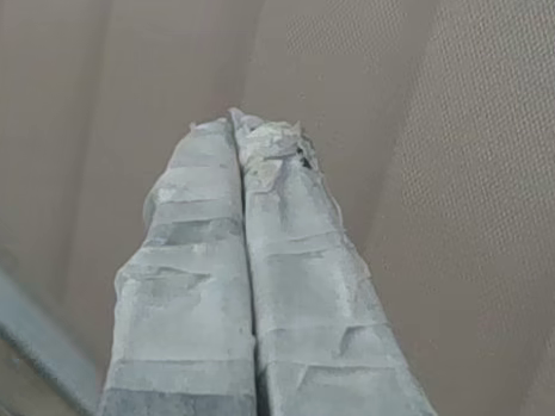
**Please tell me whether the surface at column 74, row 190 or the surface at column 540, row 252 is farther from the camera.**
surface at column 74, row 190

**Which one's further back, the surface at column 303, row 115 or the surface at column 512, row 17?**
surface at column 303, row 115

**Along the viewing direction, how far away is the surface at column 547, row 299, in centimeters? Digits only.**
27.9

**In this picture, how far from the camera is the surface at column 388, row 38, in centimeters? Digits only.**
28.8

